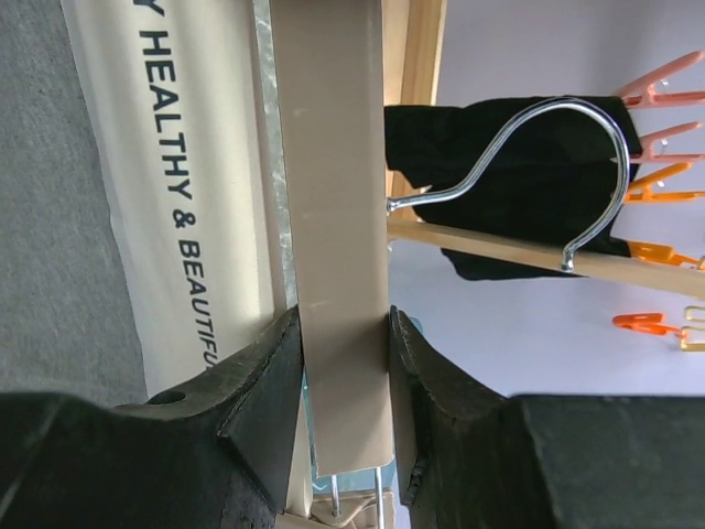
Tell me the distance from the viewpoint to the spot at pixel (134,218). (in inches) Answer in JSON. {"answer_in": 5.8}
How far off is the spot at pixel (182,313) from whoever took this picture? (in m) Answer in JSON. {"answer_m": 0.160}
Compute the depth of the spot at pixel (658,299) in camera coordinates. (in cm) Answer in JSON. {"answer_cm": 54.6}
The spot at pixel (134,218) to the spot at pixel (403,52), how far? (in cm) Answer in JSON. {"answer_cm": 54.6}
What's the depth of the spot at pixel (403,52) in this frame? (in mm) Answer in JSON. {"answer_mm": 597}
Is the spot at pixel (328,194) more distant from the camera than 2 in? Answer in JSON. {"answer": true}
